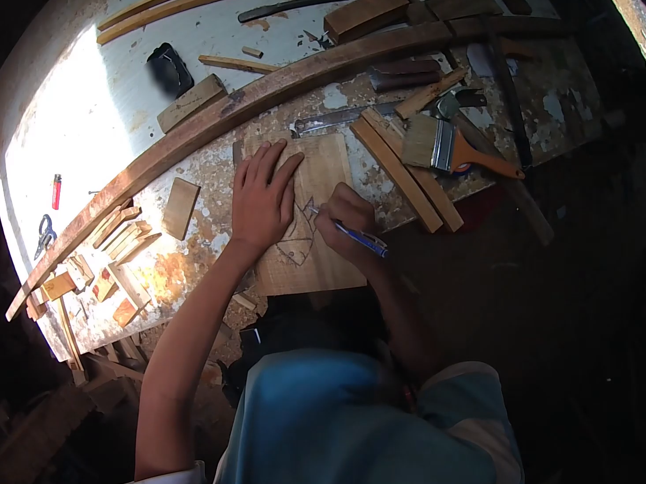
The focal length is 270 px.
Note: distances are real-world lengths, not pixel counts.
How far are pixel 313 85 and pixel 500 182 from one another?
33.0 cm

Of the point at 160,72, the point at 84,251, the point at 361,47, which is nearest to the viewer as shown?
the point at 361,47

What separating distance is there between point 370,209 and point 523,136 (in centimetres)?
33.2

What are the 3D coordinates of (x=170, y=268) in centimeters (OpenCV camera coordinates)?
(-27.0, 4.7, 42.5)

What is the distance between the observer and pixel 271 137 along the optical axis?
1.152 feet

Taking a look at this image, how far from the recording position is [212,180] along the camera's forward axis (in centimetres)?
38.8

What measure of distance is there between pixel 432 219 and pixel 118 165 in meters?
0.551

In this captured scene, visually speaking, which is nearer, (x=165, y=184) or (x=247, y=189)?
(x=247, y=189)

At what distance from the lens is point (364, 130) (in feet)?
1.134

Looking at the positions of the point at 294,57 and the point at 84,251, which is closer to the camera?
the point at 294,57

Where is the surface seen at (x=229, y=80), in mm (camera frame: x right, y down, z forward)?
(-148, -260, 359)

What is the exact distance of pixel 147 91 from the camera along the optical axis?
1.167 ft

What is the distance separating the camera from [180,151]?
0.345m

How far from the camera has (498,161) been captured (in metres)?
0.317

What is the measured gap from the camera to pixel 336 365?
0.342 m

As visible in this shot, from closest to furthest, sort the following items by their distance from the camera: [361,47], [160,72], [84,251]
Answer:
1. [361,47]
2. [160,72]
3. [84,251]

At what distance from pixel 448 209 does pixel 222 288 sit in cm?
32.0

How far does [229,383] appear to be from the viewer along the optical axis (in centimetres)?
39.5

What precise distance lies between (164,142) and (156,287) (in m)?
0.269

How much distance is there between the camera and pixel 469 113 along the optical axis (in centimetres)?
35.6

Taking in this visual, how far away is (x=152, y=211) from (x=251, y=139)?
0.731 feet

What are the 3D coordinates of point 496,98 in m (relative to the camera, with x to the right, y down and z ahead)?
(0.300, -0.249, 0.346)
